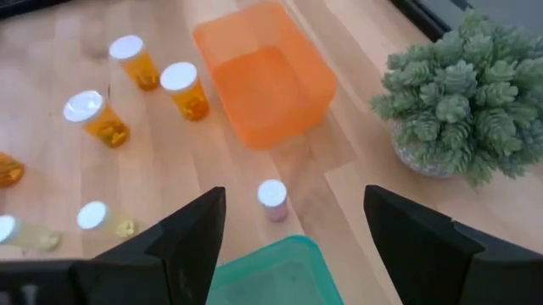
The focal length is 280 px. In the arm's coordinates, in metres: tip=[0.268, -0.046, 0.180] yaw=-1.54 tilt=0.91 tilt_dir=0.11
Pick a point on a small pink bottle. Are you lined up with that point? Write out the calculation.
Small pink bottle: at (271, 199)
Where the gripper would land, going straight down: (302, 271)
Error right in the picture ≈ -0.023 m
Error up in the picture ≈ 0.052 m
Picture right, in the arm's axes = (cos(yaw), sin(yaw)) = (cos(-1.54), sin(-1.54)) = (0.031, -1.000)
Picture up, in the arm's axes = (-sin(yaw), cos(yaw)) = (1.000, 0.031)
Move = error right × picture right + error up × picture up = -0.023 × (0.031, -1.000) + 0.052 × (1.000, 0.031) = (0.051, 0.025) m
Target = tip + move = (0.268, -0.046) + (0.051, 0.025) = (0.319, -0.021) m
Distance to move = √(0.051² + 0.025²) = 0.057 m
Lined up (within 0.02 m)? 0.057 ≥ 0.02, so no
